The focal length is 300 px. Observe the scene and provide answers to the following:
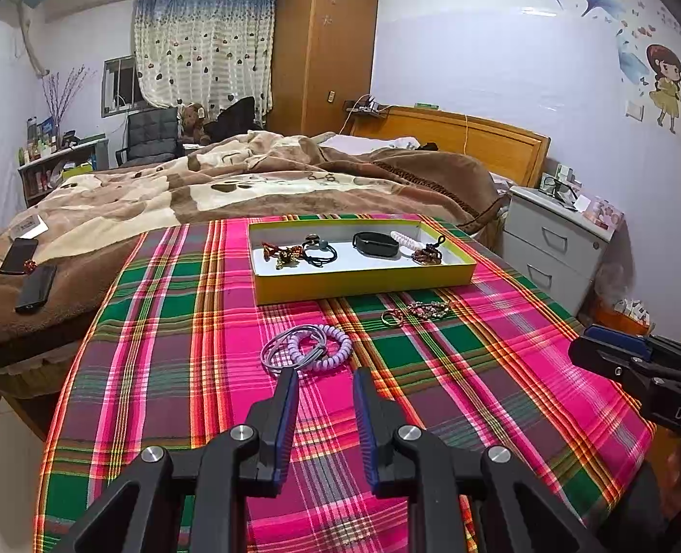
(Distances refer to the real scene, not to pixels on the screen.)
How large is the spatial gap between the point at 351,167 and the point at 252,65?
74.56 inches

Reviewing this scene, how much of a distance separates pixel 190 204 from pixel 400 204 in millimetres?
597

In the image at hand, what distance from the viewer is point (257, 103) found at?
2296 millimetres

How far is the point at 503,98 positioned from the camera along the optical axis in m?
1.187

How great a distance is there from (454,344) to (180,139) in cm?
259.3

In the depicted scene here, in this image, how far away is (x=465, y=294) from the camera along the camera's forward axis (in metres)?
0.356

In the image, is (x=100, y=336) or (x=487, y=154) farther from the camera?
(x=487, y=154)

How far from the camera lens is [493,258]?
1.578ft

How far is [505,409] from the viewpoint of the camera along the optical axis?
20.3 centimetres

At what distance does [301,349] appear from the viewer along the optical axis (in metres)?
0.246

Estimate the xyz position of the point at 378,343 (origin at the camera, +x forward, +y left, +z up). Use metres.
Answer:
(0.264, -0.034, -0.060)

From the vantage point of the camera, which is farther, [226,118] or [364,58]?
[226,118]

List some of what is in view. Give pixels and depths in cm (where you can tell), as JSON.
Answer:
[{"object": "chain", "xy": [421, 310]}, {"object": "white coil", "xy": [407, 240], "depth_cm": 43.4}, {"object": "black band", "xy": [376, 245]}, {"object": "yellow tray", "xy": [365, 284], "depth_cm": 32.3}, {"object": "lilac coil", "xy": [307, 348]}]

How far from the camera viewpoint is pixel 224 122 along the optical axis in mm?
2143

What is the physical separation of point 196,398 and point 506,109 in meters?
1.705

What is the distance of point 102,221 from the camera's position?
1.835ft

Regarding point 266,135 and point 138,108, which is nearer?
point 266,135

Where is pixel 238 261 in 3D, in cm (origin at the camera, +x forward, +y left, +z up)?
(36.8, 13.1, 2.0)
